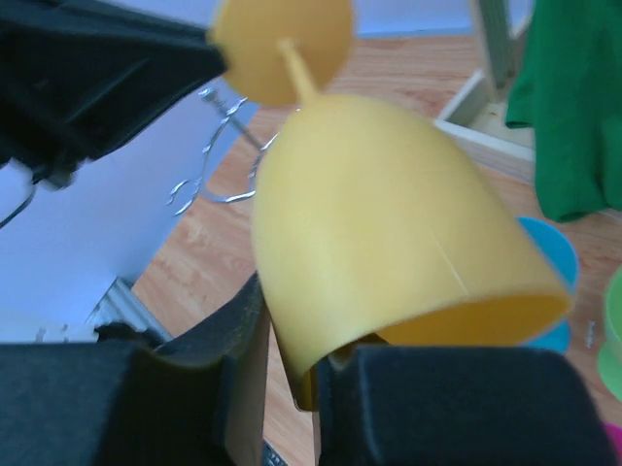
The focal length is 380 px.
How far into the scene is the yellow wall at pixel (389,223), counting from the camera?
A. 6.8 cm
B. 22.7 cm
C. 10.2 cm
D. 15.2 cm
-> C
Which of these is closer to the viewer: pixel (214,316) or pixel (384,86)?
A. pixel (384,86)
B. pixel (214,316)
-> B
Tell me the distance from the viewpoint to pixel (261,383).
A. 7.0 cm
B. 4.2 cm
C. 11.8 cm
-> C
